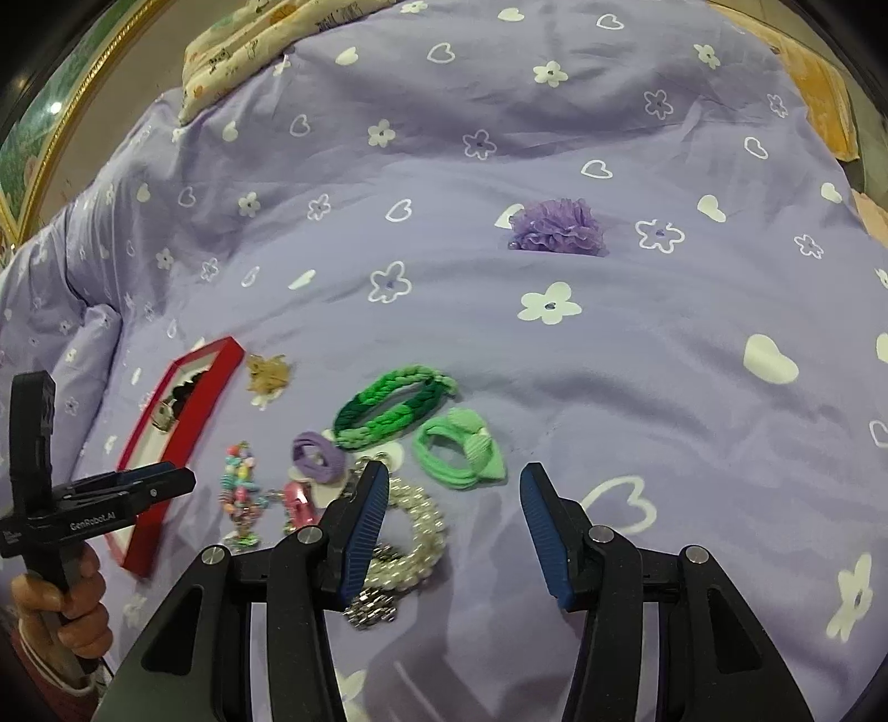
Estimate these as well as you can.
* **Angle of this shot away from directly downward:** 44 deg
